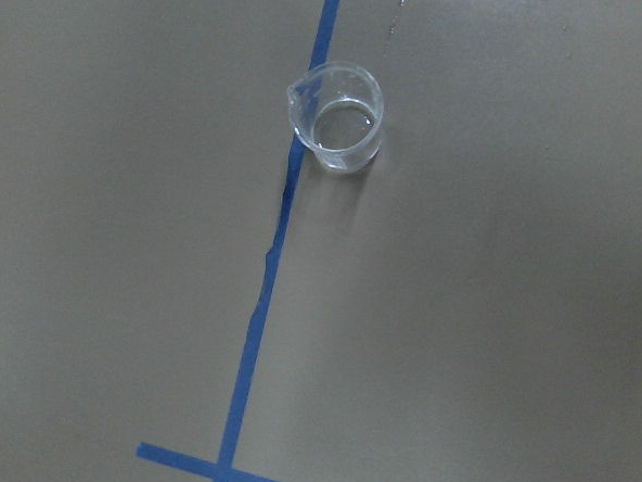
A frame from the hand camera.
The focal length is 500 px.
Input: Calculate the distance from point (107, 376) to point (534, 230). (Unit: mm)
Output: Roughly 289mm.
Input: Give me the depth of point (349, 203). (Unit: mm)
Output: Roughly 318mm.
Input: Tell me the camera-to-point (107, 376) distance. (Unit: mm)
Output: Roughly 338mm.
